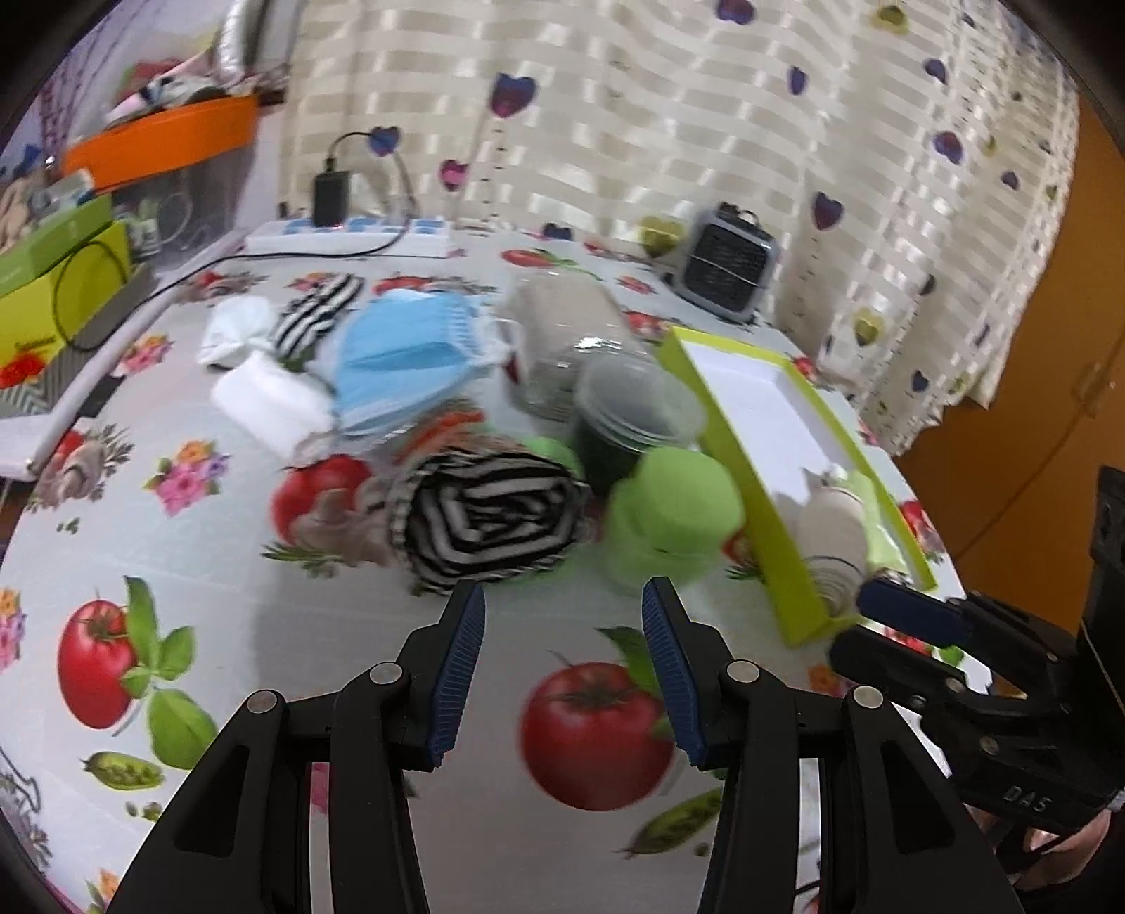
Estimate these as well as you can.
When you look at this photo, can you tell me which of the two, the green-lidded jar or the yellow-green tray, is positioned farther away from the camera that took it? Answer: yellow-green tray
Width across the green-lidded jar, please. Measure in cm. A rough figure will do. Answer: 6
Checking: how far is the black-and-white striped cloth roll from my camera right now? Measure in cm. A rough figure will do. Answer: 18
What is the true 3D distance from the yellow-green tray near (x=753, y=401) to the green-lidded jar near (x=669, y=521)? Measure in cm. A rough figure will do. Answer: 26
